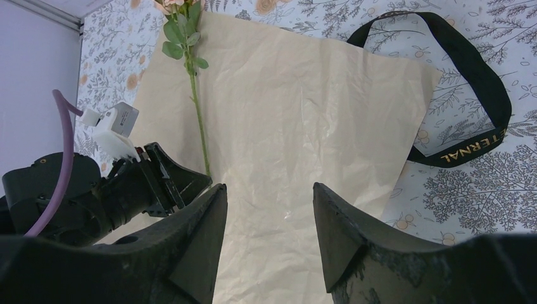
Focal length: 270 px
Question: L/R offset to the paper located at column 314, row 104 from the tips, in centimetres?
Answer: 6.0 centimeters to the right

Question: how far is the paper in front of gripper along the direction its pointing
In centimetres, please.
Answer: about 21.3 centimeters

